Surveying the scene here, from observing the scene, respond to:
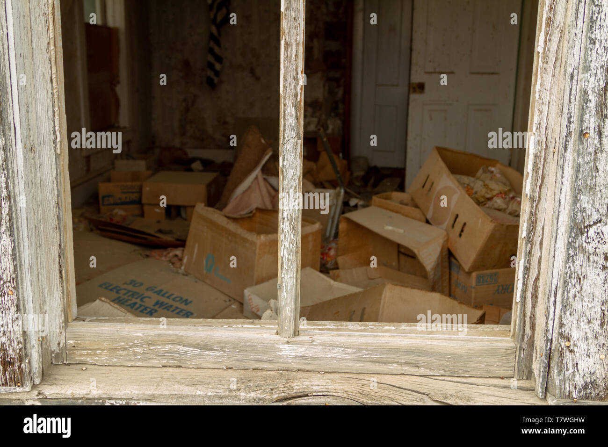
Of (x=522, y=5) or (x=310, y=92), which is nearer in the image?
(x=522, y=5)

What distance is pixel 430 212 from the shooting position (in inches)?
132

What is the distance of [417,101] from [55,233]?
4.08m

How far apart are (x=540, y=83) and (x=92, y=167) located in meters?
4.50

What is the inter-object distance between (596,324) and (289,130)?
3.49 ft

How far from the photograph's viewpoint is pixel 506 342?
5.59 feet

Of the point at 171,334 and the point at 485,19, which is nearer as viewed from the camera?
the point at 171,334

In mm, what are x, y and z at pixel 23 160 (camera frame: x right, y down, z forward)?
(-828, -187, 1586)

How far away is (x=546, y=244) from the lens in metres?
1.59

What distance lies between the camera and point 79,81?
4.80 metres

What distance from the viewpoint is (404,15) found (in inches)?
252

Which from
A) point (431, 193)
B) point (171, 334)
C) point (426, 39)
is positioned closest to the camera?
point (171, 334)

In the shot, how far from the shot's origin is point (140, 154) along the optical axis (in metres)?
6.36

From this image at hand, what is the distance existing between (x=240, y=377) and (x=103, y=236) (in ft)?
9.14

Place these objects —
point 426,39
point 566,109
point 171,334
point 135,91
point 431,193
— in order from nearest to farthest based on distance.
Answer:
point 566,109 < point 171,334 < point 431,193 < point 426,39 < point 135,91

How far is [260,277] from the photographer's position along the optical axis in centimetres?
300

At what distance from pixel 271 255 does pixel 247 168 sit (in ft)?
4.56

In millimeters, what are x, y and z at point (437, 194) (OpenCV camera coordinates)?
(826, -178, 3318)

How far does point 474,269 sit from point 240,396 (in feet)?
5.41

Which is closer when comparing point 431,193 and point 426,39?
point 431,193

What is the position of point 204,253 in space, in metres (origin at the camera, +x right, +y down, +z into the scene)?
(-0.62, 0.19, 3.35)

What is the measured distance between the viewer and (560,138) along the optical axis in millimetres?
1512

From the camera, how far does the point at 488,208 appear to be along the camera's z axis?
126 inches
